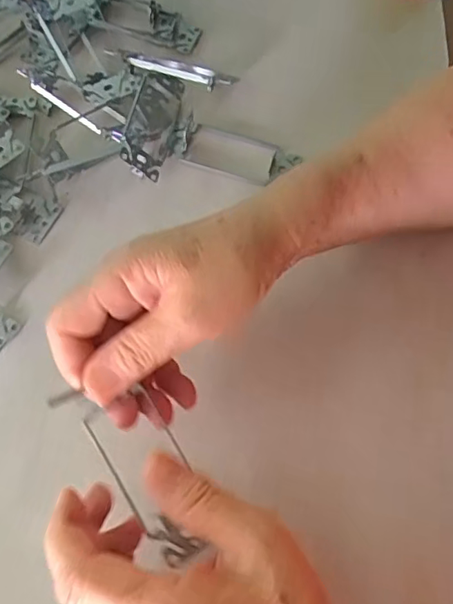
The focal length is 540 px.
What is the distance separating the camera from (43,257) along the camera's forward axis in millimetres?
388

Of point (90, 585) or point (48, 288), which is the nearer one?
point (90, 585)

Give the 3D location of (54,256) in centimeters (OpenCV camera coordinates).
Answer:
(-12.4, -3.4, 39.0)

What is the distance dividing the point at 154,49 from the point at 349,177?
0.759 ft

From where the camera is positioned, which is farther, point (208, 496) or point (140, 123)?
point (140, 123)

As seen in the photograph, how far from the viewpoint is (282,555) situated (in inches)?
9.80

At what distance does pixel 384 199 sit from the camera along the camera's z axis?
317 millimetres

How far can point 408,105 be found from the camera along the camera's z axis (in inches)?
13.35

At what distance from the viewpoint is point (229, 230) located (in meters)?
0.275

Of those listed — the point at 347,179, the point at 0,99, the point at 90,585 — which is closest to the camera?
the point at 90,585

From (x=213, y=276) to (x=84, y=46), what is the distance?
0.959 feet

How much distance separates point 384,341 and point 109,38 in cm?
32.4

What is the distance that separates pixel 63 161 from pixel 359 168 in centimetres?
20.5

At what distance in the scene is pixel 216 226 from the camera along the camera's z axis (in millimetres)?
276

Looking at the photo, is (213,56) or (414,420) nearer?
(414,420)

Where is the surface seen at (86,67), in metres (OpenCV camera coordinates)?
(-0.119, -0.201, 0.452)

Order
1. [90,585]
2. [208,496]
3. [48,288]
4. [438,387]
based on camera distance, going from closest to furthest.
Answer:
[90,585]
[208,496]
[438,387]
[48,288]

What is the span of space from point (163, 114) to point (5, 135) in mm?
118

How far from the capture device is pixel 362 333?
35.4cm

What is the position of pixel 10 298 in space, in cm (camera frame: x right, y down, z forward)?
(-14.8, -0.3, 37.4)

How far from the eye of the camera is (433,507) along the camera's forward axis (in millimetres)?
338

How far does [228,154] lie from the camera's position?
0.407m

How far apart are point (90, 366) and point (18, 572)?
0.150m
